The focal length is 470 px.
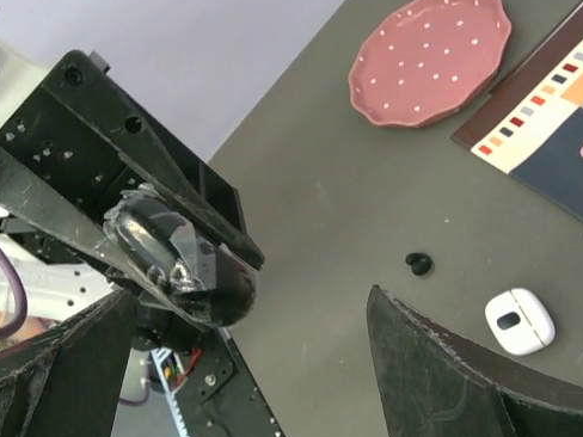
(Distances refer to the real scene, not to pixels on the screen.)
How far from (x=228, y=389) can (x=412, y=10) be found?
1.781 ft

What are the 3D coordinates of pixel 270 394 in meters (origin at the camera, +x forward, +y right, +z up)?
(0.534, -0.025, -0.204)

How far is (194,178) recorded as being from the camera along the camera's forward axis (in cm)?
21.8

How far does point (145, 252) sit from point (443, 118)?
47.2 centimetres

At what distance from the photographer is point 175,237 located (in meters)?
0.153

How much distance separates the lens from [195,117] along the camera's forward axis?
786 millimetres

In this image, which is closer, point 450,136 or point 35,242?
point 35,242

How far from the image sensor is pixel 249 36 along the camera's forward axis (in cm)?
75.7

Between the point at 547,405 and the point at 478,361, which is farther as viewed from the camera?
the point at 478,361

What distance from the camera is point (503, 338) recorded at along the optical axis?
0.400 metres

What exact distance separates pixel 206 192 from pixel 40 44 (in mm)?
550

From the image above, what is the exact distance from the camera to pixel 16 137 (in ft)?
0.647

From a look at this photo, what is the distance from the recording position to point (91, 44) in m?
0.653

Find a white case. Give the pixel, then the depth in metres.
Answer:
[519,319], 0.397 metres

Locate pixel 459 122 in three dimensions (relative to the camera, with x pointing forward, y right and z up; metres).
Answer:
(0.538, 0.186, 0.107)

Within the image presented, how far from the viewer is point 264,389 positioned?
0.541m

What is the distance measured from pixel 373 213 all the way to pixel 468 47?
22.3 centimetres

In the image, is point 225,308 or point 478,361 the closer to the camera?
point 478,361
